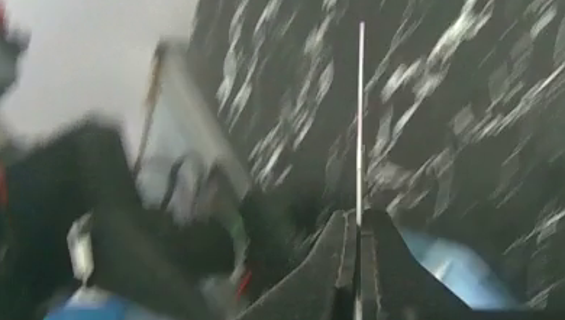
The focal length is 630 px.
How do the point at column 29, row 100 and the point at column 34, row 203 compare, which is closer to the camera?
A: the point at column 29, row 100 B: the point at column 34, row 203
B
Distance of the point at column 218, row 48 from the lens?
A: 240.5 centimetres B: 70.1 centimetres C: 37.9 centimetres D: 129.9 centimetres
B
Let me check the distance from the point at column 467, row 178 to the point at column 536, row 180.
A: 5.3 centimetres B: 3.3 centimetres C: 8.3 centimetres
A
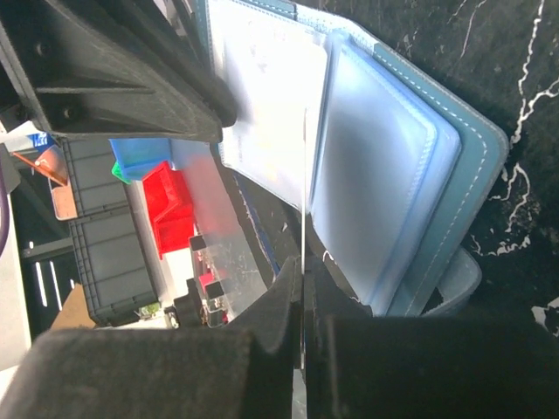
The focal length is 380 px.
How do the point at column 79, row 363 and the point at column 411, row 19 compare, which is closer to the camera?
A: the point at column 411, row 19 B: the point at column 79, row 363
B
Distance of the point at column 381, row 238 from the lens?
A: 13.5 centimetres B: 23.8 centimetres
A
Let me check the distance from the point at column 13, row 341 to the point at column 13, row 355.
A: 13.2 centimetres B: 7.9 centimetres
B
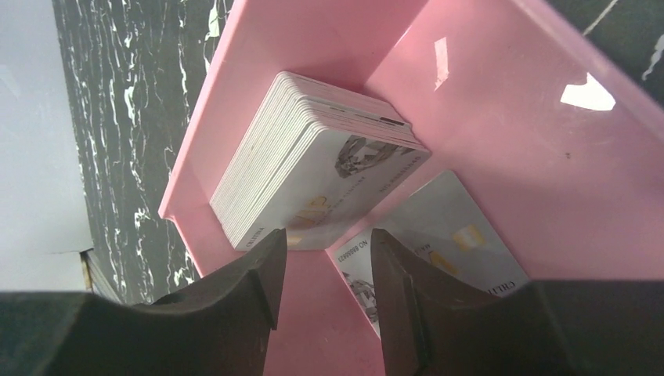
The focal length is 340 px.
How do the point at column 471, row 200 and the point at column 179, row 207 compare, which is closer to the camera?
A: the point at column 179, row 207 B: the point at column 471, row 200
B
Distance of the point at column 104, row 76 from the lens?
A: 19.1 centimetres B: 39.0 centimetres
B
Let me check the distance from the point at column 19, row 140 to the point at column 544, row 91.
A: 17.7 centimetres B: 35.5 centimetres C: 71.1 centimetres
C
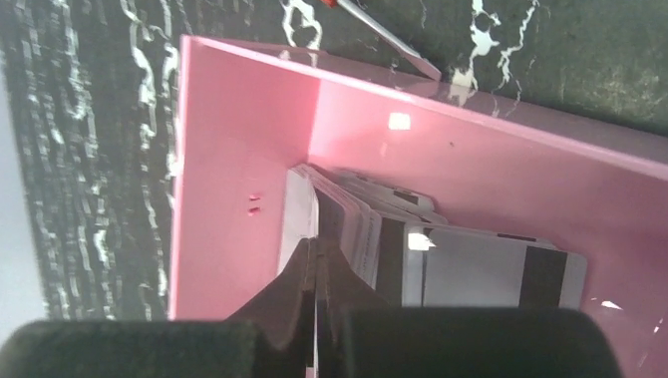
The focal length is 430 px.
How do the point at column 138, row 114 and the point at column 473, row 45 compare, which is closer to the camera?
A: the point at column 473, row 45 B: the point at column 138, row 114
A
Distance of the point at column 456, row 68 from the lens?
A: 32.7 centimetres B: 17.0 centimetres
B
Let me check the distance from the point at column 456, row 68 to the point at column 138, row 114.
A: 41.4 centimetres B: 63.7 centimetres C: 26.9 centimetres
C
